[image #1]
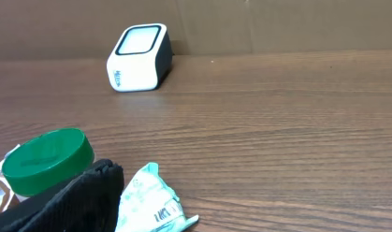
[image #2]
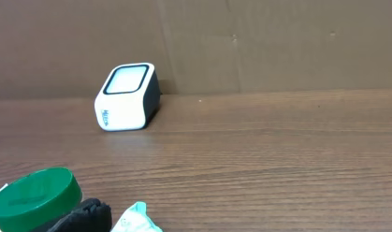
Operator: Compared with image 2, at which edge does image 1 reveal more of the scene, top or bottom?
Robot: bottom
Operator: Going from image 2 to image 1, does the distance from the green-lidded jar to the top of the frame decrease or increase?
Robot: decrease
